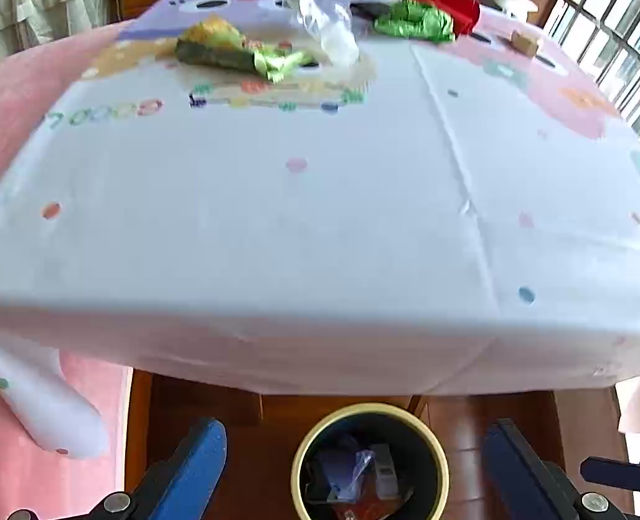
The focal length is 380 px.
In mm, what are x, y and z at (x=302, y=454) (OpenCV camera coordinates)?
(-29, 278, 504)

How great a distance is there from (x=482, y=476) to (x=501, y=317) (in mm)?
764

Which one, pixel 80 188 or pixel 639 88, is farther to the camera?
pixel 639 88

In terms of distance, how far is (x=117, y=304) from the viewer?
0.177m

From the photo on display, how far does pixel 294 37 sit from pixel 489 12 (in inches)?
18.18

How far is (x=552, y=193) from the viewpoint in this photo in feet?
0.865

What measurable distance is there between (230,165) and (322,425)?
421 millimetres

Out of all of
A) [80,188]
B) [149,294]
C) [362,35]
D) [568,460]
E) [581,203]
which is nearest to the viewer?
[149,294]

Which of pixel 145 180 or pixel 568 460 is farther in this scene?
pixel 568 460

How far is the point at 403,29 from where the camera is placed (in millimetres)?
364

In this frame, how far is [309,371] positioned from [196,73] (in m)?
0.270

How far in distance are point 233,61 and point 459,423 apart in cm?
85.3

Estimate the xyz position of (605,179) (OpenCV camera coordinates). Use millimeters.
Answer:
(273, -94, 296)

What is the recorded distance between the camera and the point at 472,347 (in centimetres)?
19.4

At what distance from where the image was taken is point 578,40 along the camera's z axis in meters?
0.873

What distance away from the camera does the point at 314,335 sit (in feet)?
0.617

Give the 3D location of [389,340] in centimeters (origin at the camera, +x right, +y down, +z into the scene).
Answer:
(3.5, 4.1, 19.1)

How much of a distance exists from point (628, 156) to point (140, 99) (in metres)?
0.516

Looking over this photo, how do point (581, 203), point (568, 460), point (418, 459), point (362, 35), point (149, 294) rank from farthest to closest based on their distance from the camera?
point (568, 460) > point (418, 459) > point (362, 35) > point (581, 203) > point (149, 294)

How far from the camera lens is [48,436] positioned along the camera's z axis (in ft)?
0.863

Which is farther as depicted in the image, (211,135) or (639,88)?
(639,88)

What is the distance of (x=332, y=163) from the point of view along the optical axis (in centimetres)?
24.4

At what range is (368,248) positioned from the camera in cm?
20.8
